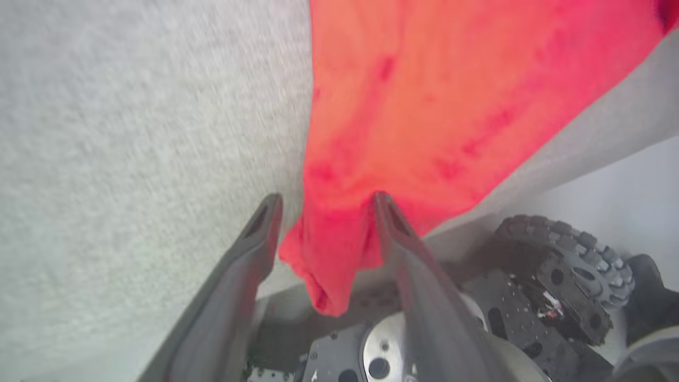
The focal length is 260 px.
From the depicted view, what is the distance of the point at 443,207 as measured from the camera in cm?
15.3

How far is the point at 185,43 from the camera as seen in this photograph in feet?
0.36

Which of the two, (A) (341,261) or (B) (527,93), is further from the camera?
(B) (527,93)

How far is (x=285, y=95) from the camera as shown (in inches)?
4.90

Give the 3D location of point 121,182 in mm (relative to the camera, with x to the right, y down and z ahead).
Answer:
(-96, 0, 112)

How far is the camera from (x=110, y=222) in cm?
11.5

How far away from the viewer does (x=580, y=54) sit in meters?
0.16

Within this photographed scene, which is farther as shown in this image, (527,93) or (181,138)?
(527,93)

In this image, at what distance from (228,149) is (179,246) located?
0.06 m

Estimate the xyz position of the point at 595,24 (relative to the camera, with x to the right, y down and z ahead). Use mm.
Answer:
(172, -105, 159)

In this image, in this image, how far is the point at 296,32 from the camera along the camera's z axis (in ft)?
0.39

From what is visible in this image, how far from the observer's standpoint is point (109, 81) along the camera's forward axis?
10.4 cm

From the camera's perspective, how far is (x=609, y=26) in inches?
6.26

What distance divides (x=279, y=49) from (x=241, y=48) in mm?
17

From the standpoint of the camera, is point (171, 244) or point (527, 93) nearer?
point (171, 244)

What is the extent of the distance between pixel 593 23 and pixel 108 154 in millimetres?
289

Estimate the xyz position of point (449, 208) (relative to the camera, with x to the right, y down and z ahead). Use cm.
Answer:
(6.7, 1.6, 15.4)

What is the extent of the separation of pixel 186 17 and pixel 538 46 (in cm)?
19.9

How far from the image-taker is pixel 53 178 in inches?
4.10

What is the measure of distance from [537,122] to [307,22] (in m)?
0.15

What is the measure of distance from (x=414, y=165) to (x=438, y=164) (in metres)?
0.02
